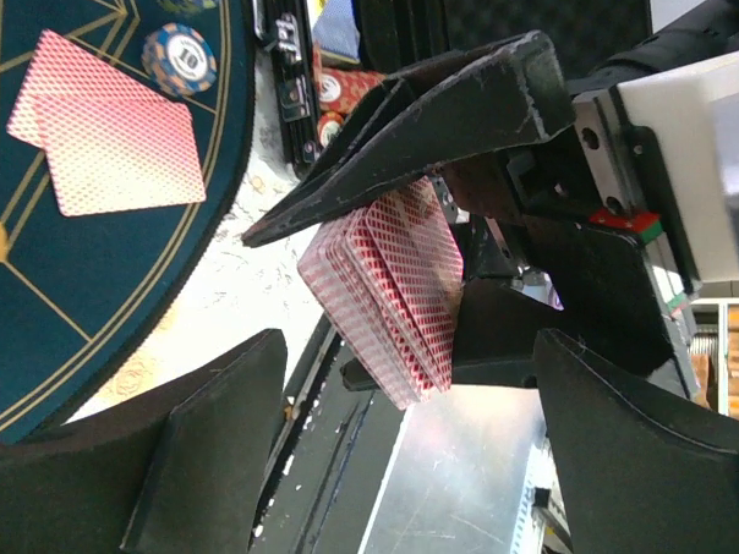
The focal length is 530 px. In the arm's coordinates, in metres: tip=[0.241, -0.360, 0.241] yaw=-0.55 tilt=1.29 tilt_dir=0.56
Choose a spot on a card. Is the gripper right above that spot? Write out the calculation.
Card: at (120, 144)
Spot straight below the gripper: (371, 333)
Offset right in the image ≈ 0.021 m, after correcting for the viewing angle (in raw pixels, the point is left of the landing spot)
Offset up in the image ≈ 0.113 m
Image right, in the arm's axes = (cos(yaw), sin(yaw)) = (cos(-0.55), sin(-0.55)) = (0.853, -0.523)
Image up, in the arm's axes = (-sin(yaw), cos(yaw)) = (0.523, 0.853)
Move = offset right × image right + offset up × image up = 0.021 × (0.853, -0.523) + 0.113 × (0.523, 0.853) = (0.077, 0.085) m
Goal = tip + move = (0.241, -0.360) + (0.077, 0.085) = (0.318, -0.275) m
Length of the move = √(0.077² + 0.085²) = 0.115 m
Lined up (within 0.02 m)? 0.115 ≥ 0.02, so no
